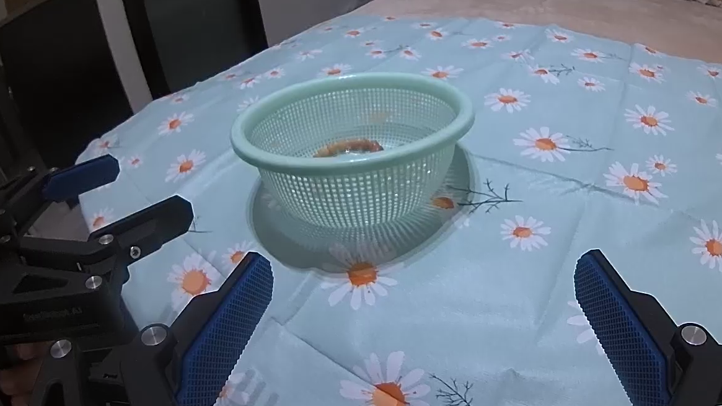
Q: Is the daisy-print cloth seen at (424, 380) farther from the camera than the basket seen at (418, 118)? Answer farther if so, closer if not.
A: closer
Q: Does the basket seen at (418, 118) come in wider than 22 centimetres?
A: no
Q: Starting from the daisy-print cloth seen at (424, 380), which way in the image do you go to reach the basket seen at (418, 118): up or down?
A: up
